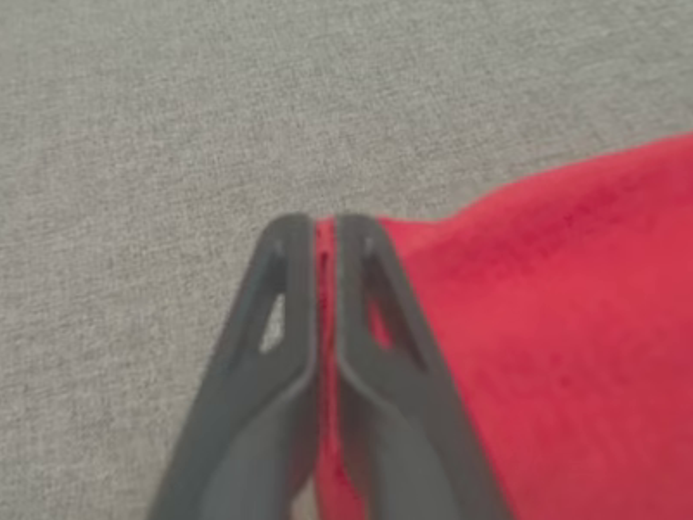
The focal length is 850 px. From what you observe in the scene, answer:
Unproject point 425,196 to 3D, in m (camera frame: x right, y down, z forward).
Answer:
(0.018, -0.015, 0.199)

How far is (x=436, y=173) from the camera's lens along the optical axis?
0.667 ft

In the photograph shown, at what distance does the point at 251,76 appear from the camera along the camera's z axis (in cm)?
23.3

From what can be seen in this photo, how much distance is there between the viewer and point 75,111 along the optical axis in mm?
233

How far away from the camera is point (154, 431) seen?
0.566 feet

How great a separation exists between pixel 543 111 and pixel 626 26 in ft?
0.14

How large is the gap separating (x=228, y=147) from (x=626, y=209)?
0.320ft

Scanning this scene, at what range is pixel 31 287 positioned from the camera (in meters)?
0.20

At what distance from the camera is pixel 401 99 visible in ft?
0.72

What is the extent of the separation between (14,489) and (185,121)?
99 mm

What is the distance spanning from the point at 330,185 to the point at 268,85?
43 millimetres

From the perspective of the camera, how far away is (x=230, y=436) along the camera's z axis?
0.07 metres

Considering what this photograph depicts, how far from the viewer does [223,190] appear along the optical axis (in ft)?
0.68

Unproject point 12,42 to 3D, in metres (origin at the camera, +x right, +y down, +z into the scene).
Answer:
(-0.105, -0.068, 0.261)

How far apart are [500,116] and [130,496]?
121mm

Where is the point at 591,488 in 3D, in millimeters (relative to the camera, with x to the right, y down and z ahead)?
(39, 36, 145)

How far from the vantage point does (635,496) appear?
0.470 feet

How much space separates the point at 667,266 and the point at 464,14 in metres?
0.11
